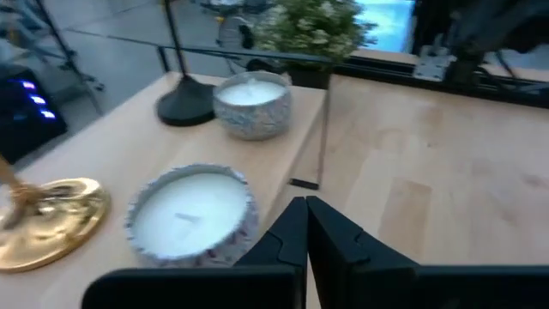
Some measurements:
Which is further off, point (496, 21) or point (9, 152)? point (9, 152)
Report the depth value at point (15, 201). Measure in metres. 0.153
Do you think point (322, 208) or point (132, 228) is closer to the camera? point (322, 208)
